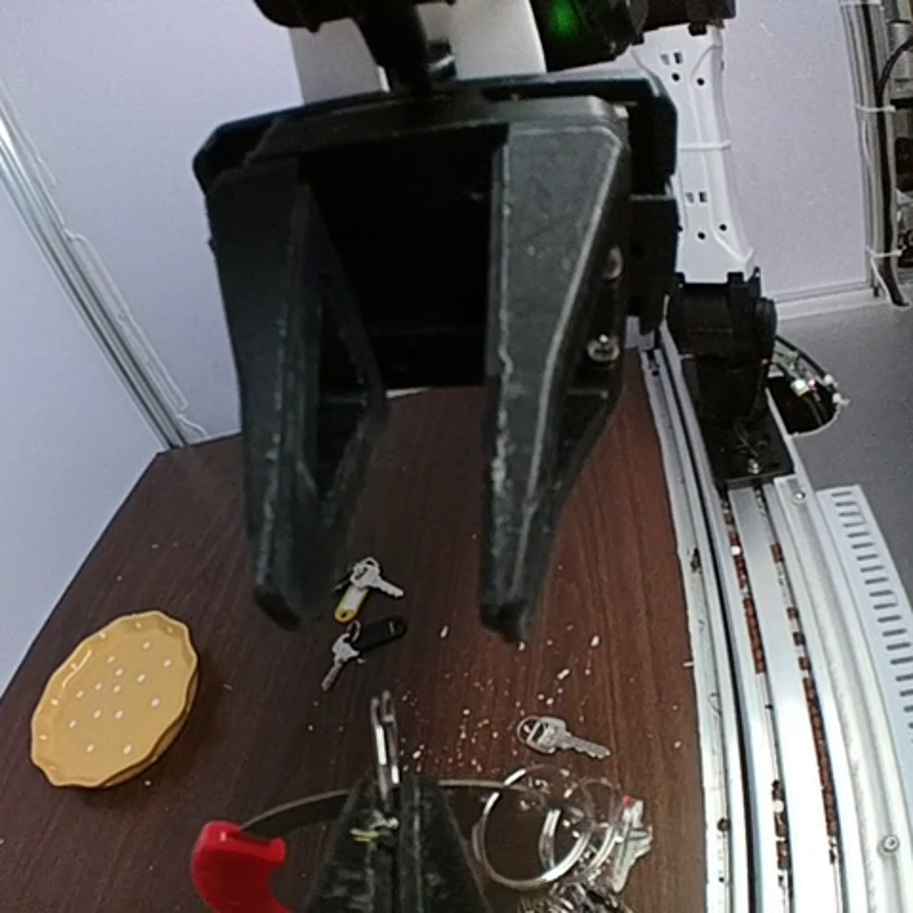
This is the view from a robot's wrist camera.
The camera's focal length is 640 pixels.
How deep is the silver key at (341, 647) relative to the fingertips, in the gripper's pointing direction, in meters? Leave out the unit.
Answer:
0.33
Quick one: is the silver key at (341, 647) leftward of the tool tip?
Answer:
yes
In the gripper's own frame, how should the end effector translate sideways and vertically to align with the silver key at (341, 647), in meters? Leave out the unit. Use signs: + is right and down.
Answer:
[-0.05, 0.25]
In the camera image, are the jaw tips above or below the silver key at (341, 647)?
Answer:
below
